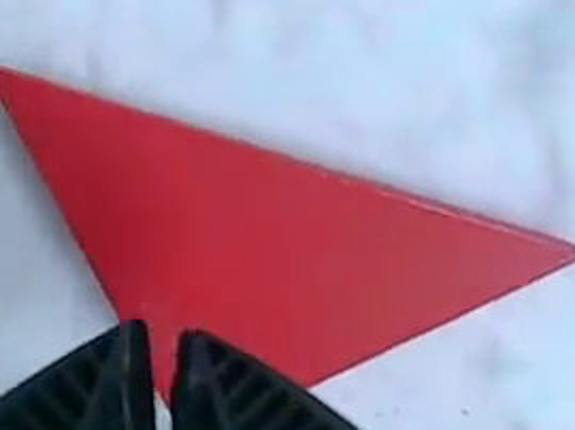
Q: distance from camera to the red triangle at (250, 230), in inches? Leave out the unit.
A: 5.8
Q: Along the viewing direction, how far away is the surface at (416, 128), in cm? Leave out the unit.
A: 15.2
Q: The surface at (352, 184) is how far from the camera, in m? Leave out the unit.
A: 0.146
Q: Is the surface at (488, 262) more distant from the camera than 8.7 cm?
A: yes
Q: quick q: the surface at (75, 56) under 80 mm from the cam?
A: no
